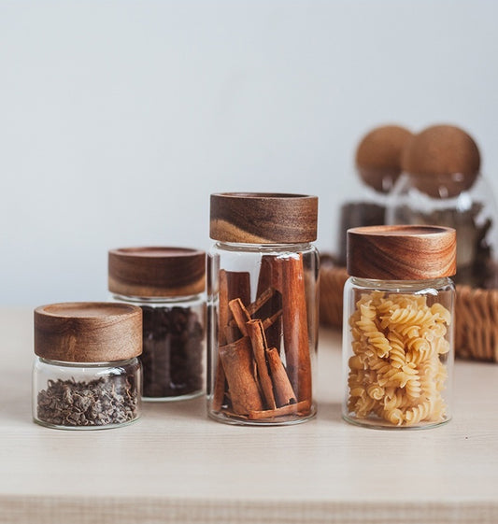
camera to the cinnamon stick near column 294, row 322 distance pls
Use cm.
83.1 cm.
Tell me the distance from the viewpoint to the blurred background jar near column 449, row 198. Use cm.
104.3 cm.
What distance is the jar with cinnamon sticks near column 262, row 307 from the camera at? Use cm.
82.6 cm.
I need to know which is nearer the camera, the jar with dark contents near column 164, row 314 or the surface at column 33, row 44.
The jar with dark contents near column 164, row 314.
the surface at column 376, row 151 or the jar with pasta near column 399, row 325 nearer to camera
The jar with pasta near column 399, row 325.
Determine the distance from the cinnamon stick near column 294, row 322 to the blurred background jar near column 449, row 198. Use cm.
26.0 cm.
Estimate the camera's range to the surface at column 78, row 47. Use cm.
126.8 cm.
